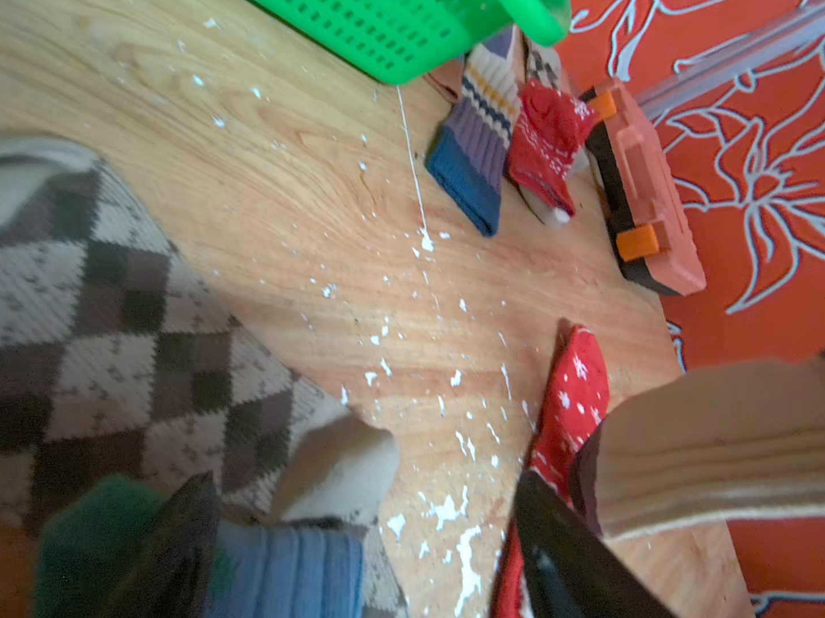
Against the green basket located at (401, 6), is the red sock located at (576, 401) positioned right or left in this shot?
Right.
In the image, is the green basket located at (401, 6) down or up with respect to the red sock located at (576, 401)?
Up.
If a person carried the red sock located at (576, 401) to the green basket located at (401, 6), would they be moving it farther from the camera or closer to the camera?
Closer.
